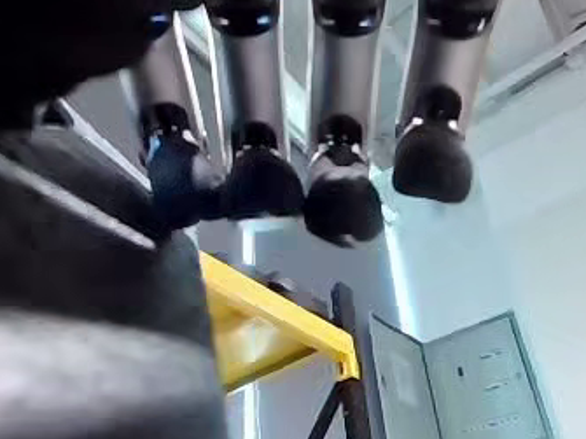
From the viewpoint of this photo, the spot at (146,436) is 9.1 centimetres away.
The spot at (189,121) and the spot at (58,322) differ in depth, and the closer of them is the spot at (58,322).
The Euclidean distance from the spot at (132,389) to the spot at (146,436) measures 0.9 centimetres.
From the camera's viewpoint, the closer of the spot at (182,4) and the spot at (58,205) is the spot at (182,4).
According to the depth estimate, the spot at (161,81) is 11.7 centimetres from the camera.
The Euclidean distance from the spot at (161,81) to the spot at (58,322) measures 5.5 centimetres.
